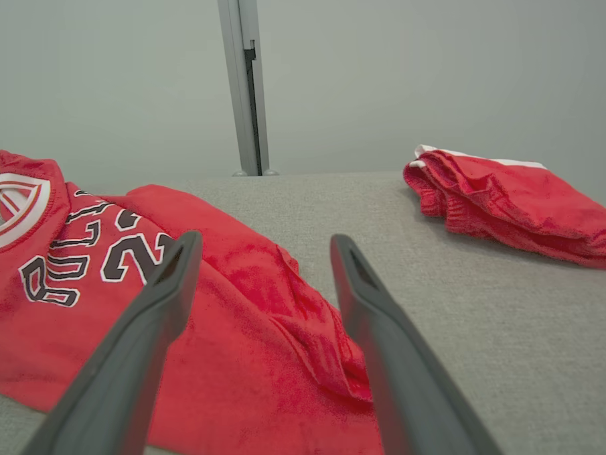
**Find the real distance, not the image one, between the point at (500, 404) and the garment @ (63, 302). Give it in cm.**
Approximately 28.2 centimetres.

**Find the real distance, not the image one, between the point at (60, 10) and the point at (309, 366). Give it in cm.**
Approximately 76.7 centimetres.

**Find the real distance, not the image one, between the point at (238, 145) and the point at (583, 37). Give it in cm.**
Approximately 66.1 centimetres.

**Find the real distance, not the image one, between the point at (250, 107) and the point at (546, 324). Give it in cm.**
Approximately 60.9 centimetres.

